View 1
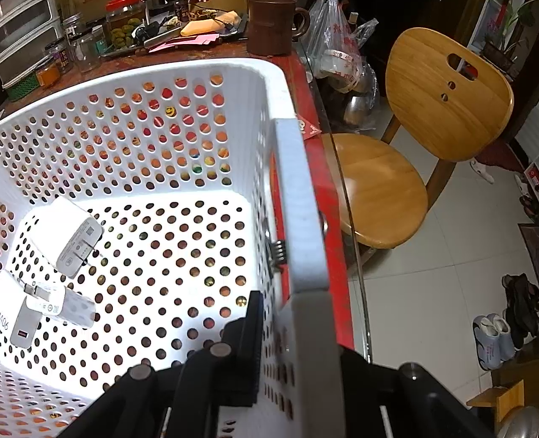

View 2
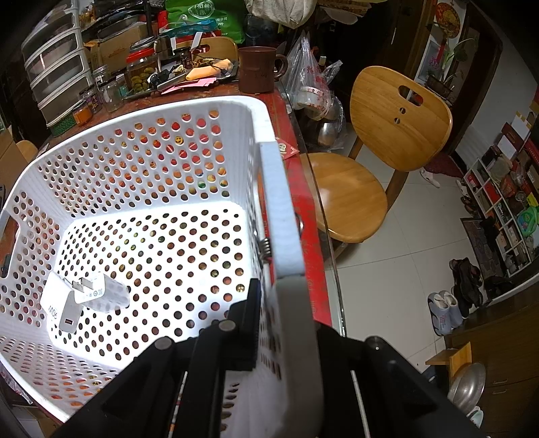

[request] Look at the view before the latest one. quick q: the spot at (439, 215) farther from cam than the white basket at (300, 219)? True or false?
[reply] true
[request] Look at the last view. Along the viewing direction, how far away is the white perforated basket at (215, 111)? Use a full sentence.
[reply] Measured from the camera, the white perforated basket at (215, 111) is 15 cm away.
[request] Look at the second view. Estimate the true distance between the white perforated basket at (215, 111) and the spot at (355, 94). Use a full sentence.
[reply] distance from the white perforated basket at (215, 111) to the spot at (355, 94) is roughly 75 cm
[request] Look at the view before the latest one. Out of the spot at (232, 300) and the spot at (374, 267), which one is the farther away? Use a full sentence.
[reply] Looking at the spot at (232, 300) and the spot at (374, 267), the one further back is the spot at (374, 267).
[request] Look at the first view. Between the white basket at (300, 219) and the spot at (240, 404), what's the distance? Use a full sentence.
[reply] The white basket at (300, 219) and the spot at (240, 404) sit about 6 cm from each other.
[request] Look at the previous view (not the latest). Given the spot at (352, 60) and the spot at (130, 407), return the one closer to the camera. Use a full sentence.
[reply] Depth-wise, of the spot at (352, 60) and the spot at (130, 407), the nearer is the spot at (130, 407).
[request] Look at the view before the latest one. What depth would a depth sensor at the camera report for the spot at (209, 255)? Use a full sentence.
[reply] From where the picture was taken, the spot at (209, 255) is about 20 cm away.
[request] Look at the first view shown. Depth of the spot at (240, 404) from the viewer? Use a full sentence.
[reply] The camera is separated from the spot at (240, 404) by 6 cm.
